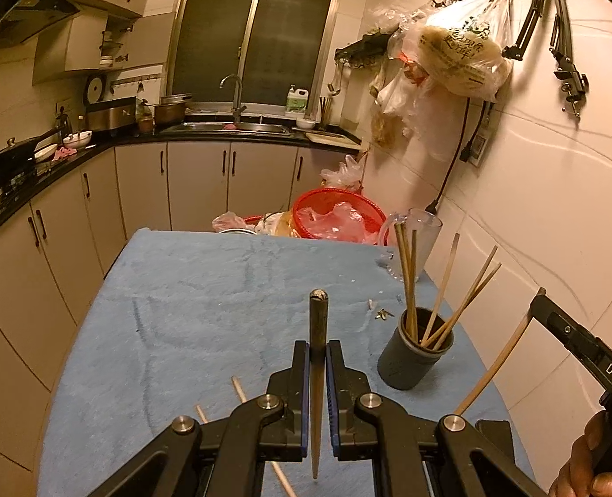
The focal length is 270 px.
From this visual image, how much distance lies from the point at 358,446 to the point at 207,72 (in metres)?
2.187

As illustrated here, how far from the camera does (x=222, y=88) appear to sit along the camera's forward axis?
1692 millimetres

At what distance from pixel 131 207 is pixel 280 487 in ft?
5.658

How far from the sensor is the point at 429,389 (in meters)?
0.343

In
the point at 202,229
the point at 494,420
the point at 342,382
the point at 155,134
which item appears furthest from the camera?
the point at 202,229

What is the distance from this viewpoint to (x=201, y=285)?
1.477 ft

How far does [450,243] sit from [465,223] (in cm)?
8.2

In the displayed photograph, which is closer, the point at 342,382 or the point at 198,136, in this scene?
the point at 342,382

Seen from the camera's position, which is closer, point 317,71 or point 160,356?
point 160,356

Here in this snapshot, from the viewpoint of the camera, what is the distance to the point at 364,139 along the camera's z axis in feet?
4.533

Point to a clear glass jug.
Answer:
(420, 240)

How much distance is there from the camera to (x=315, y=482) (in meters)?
0.215

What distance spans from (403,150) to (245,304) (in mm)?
867

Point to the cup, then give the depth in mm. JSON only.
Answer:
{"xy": [413, 356], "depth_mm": 301}

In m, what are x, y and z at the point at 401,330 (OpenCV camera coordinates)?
(0.121, 0.103, 0.318)

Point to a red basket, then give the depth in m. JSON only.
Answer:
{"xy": [335, 216], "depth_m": 0.838}

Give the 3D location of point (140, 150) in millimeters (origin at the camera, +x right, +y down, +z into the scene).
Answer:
(-932, -581, 1266)

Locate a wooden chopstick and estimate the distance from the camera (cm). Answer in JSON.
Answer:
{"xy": [316, 373], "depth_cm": 10.8}

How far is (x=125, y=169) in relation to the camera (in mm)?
1302

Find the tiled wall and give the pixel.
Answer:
(557, 223)

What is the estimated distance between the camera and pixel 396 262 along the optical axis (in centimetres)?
57.3

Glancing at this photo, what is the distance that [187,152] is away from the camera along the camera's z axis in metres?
1.337
